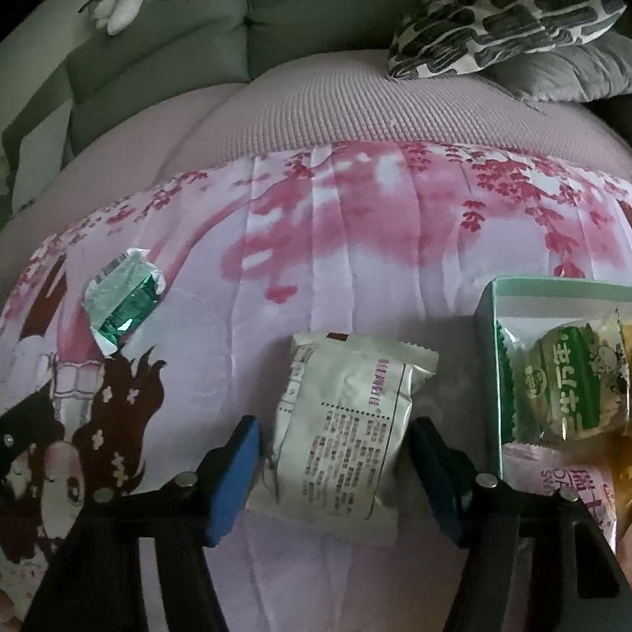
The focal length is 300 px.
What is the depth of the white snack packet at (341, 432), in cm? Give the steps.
True size ≈ 4.9 cm
Edges: (276, 417), (401, 446)
Size in the image = √((401 - 276)² + (446 - 417)²) = 128 px
Depth = focal length · true size / size in the image = 300 · 4.9 / 128 = 11.5 cm
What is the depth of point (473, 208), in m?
0.166
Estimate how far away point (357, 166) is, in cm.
20.1
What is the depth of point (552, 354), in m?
0.098
